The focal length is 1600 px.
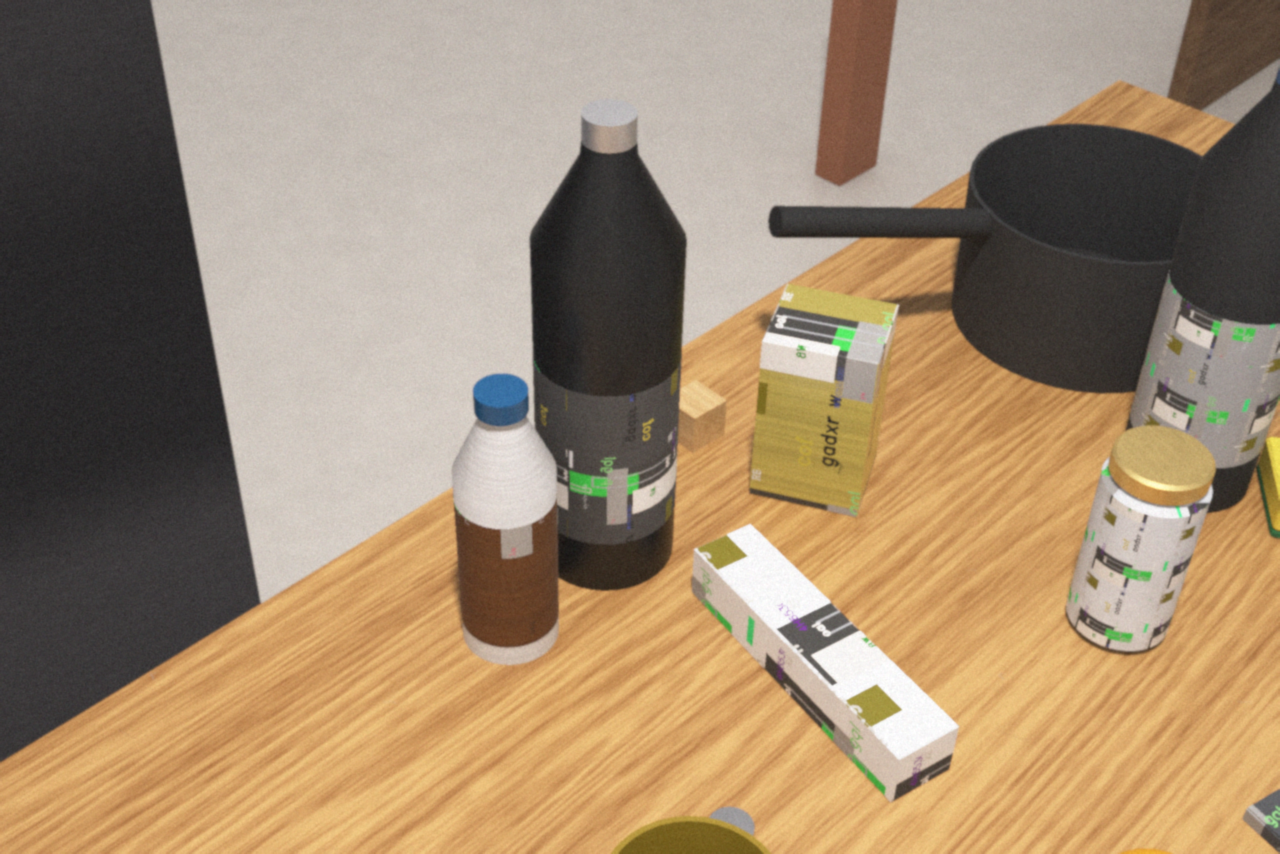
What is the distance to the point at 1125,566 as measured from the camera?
36.62 inches

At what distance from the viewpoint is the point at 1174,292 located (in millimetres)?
1007

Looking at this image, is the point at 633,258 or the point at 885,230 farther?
the point at 885,230

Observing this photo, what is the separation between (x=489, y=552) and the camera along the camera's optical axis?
0.901 metres

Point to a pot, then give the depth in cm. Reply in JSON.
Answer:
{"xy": [1031, 281], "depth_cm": 114.0}

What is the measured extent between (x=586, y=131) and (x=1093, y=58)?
2719 millimetres

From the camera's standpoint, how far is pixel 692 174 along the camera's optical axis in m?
2.912

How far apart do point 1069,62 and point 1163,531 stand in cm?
258.8

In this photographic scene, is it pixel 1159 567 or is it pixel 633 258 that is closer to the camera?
pixel 633 258

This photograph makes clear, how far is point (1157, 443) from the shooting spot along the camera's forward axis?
92.0 cm

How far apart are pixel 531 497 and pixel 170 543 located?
1.029m

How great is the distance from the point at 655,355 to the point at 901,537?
0.811ft

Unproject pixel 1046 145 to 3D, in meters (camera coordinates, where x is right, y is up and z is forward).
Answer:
(0.320, 0.221, 1.261)

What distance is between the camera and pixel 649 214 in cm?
86.3

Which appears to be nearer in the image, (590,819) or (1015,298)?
(590,819)

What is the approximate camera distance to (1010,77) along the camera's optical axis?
3.237 meters

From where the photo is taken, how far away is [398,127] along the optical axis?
9.924ft

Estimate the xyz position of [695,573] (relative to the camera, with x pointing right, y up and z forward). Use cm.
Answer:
(3.4, -9.1, 99.4)
